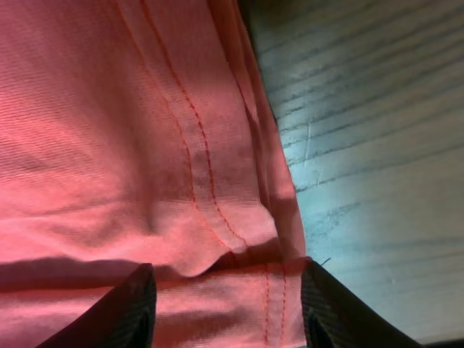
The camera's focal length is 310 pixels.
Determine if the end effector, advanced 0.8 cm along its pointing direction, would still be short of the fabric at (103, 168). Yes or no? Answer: Yes
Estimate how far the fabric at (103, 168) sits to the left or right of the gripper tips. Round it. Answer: Left: 4 cm
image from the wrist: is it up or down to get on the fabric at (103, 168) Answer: Up
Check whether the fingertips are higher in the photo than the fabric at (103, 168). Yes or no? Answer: No
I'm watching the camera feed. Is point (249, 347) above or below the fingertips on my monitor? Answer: Below
